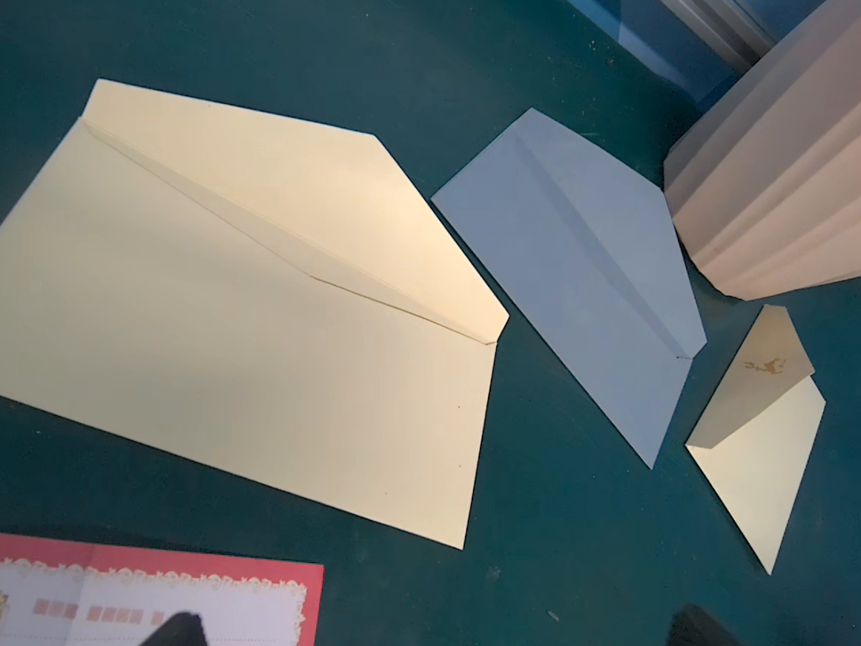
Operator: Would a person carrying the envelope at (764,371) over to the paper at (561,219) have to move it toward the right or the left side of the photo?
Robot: left
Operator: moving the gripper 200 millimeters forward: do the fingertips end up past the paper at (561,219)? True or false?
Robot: False
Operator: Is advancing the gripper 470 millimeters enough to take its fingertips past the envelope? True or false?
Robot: True
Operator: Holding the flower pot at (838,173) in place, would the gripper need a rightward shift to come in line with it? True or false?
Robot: True
